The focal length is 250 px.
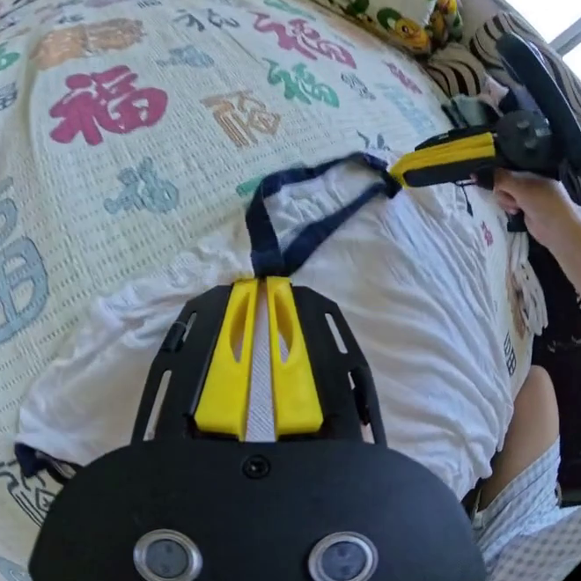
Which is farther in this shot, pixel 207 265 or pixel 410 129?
pixel 410 129

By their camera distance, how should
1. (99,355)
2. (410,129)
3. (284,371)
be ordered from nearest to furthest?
(284,371), (99,355), (410,129)

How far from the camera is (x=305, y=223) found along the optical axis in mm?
193

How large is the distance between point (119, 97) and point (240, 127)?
0.403 feet

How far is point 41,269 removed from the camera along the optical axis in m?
0.107

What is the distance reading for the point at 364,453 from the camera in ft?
0.169

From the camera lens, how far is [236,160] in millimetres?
180

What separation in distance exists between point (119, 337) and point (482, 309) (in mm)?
411

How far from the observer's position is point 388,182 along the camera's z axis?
0.781 feet

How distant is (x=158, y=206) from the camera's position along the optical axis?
0.492ft

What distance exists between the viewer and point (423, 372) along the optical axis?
0.218 meters

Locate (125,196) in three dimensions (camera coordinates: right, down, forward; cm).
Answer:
(-11.5, -6.5, 14.1)

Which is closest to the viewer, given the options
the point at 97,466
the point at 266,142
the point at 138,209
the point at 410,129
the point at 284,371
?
the point at 97,466

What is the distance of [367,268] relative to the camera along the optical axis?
21.0 cm

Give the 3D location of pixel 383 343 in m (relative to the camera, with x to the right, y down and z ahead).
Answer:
(0.079, 0.045, 0.202)

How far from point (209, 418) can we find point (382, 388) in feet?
0.568

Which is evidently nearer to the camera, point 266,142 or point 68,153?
point 68,153

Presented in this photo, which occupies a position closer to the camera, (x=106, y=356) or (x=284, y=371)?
(x=284, y=371)

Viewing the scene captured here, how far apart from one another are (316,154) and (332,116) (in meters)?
0.075

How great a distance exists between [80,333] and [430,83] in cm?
94.5

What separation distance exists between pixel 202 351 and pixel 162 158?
15.9 cm

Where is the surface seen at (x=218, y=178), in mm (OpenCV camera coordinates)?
(-54, -86, 172)

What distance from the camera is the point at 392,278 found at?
219 millimetres
